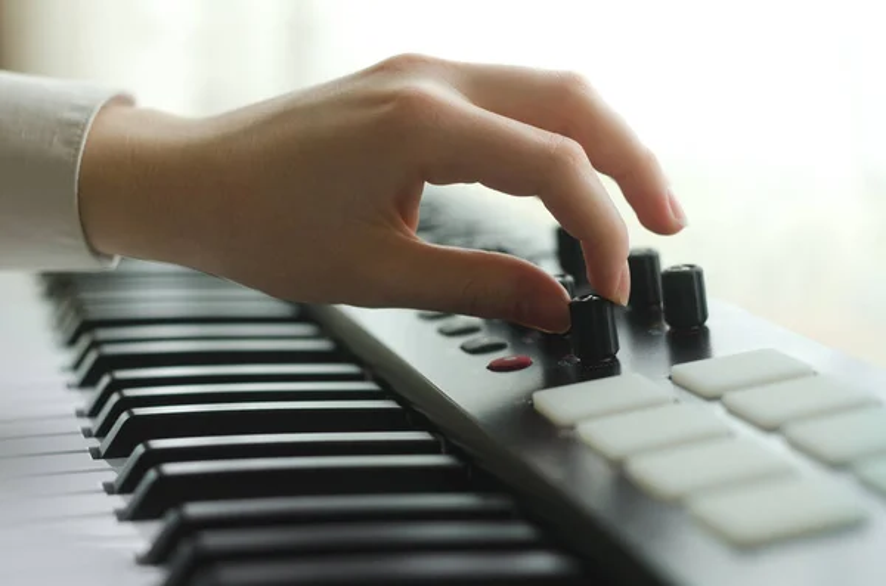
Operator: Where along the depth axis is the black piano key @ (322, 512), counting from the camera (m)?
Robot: about 0.378 m
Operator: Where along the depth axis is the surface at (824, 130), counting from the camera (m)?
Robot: about 0.546 m
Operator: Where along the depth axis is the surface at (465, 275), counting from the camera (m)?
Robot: about 0.444 m
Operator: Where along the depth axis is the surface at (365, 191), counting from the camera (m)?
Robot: about 0.442 m
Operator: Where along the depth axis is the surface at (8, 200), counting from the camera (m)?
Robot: about 0.515 m
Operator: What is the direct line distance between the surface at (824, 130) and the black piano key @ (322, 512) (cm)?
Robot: about 24.4 cm
